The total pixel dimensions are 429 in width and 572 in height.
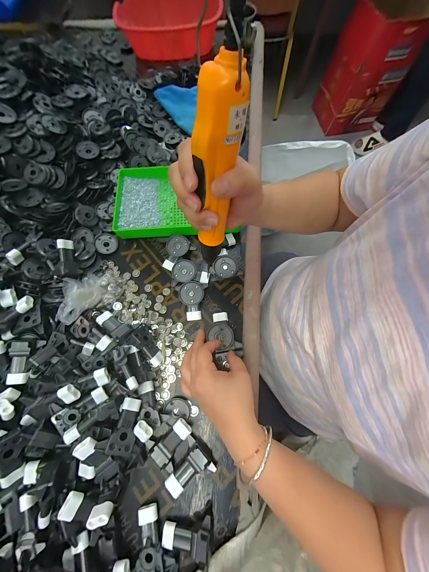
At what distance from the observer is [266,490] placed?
0.222m

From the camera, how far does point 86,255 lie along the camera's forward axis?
0.383 metres

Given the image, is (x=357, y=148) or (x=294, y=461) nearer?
(x=294, y=461)

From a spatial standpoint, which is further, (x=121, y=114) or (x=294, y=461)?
(x=121, y=114)

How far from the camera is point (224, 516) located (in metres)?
0.294

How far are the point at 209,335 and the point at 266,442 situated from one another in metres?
0.155

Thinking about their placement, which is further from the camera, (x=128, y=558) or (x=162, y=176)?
(x=162, y=176)

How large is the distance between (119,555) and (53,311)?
35.2 centimetres

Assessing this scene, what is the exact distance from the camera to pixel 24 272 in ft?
1.137

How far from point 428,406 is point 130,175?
545mm

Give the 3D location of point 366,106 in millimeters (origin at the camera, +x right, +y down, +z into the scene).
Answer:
(1136, -1341, 1542)

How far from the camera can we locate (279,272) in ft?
1.578

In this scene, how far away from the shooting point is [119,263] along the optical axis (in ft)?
1.331

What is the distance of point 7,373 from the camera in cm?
31.0

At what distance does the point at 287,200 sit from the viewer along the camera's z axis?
0.922 feet

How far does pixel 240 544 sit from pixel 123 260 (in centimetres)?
46.7

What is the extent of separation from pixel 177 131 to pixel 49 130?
0.853ft

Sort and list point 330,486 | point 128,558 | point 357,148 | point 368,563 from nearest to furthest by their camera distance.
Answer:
1. point 368,563
2. point 330,486
3. point 128,558
4. point 357,148

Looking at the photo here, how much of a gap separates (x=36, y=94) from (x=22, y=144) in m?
0.115

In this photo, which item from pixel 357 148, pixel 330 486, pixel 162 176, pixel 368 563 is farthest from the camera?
pixel 357 148

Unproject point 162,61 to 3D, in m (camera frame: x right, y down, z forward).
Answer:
(-0.147, -0.634, 0.585)

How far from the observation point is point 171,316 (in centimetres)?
37.3

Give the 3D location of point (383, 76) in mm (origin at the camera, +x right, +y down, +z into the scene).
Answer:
(1109, -1378, 1356)
